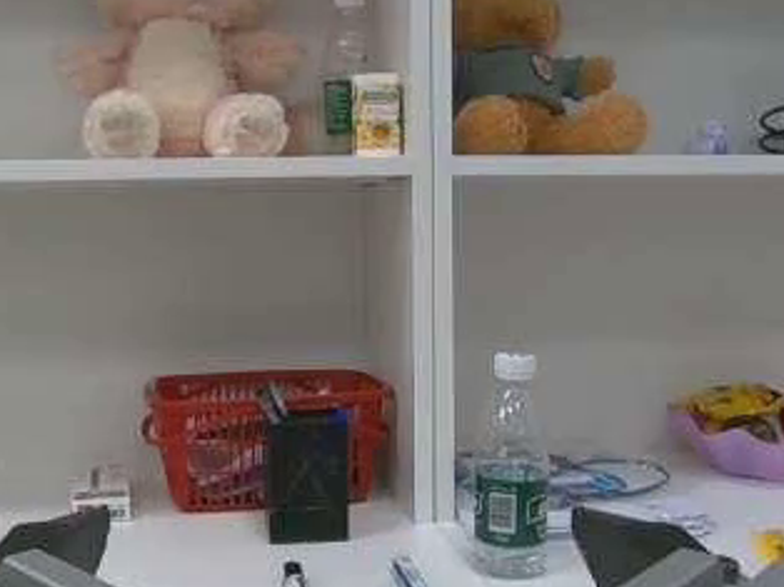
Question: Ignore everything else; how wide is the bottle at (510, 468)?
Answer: about 0.057 meters

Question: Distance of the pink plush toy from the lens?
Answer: about 0.966 meters

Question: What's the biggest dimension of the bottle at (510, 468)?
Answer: about 0.178 meters

